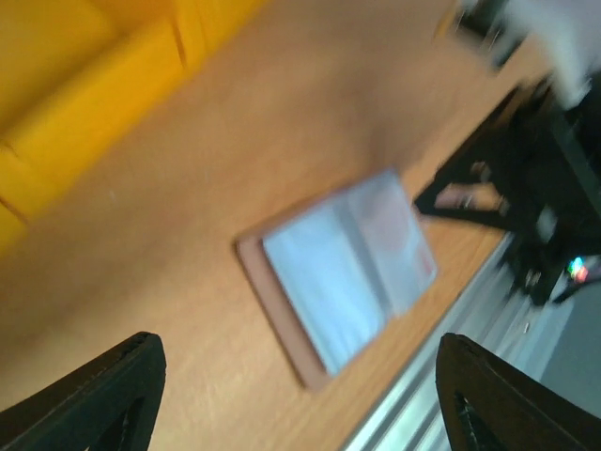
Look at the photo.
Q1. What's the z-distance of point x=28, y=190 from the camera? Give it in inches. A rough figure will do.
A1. 5 inches

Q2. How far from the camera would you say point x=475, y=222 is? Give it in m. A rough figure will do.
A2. 0.22 metres

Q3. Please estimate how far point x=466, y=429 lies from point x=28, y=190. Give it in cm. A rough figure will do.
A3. 16 centimetres

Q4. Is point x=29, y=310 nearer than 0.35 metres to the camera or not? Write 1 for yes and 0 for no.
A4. 1

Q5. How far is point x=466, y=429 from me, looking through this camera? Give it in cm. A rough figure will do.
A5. 8 centimetres

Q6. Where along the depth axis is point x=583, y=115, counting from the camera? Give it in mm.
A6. 169 millimetres

